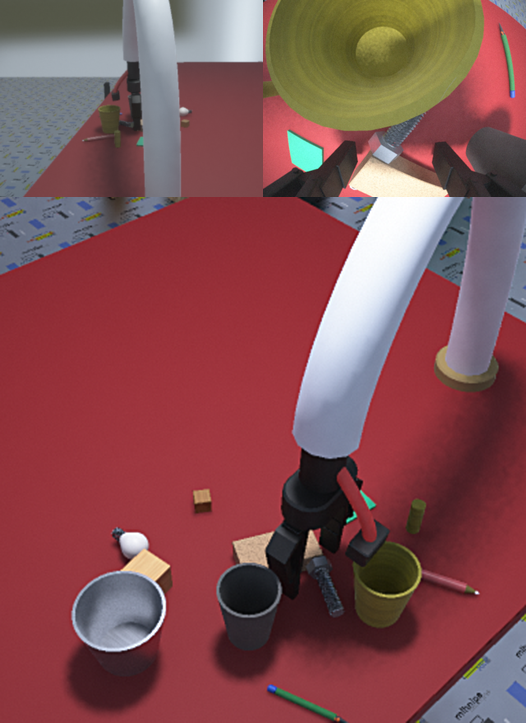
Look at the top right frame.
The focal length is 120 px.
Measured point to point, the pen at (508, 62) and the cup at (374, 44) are 5.7 inches apart.
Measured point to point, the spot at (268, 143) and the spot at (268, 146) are 0.3 inches apart.
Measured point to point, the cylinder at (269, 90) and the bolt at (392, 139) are 5.0 inches apart.
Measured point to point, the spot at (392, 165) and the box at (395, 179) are 0.6 inches apart.
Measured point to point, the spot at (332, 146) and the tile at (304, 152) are 1.8 inches apart.
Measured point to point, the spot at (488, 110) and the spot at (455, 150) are 2.2 inches apart.
